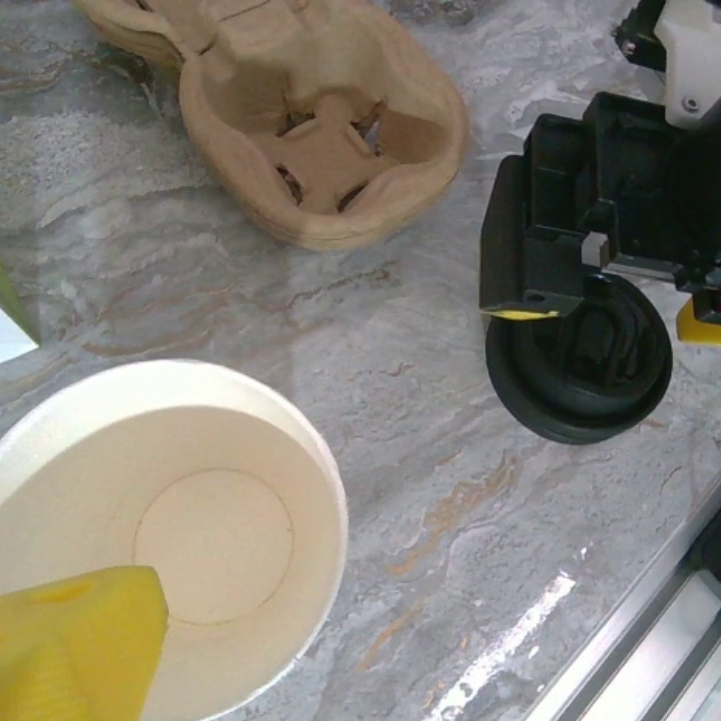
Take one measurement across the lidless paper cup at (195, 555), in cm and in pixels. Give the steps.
Real span ~ 8.8 cm
Edge pixels: (16, 424), (312, 640)
Span in the image = sqrt((312 - 16)**2 + (640 - 424)**2) = 366 px
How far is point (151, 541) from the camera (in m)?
0.241
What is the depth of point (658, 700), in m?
0.273
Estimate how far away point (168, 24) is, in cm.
24.6
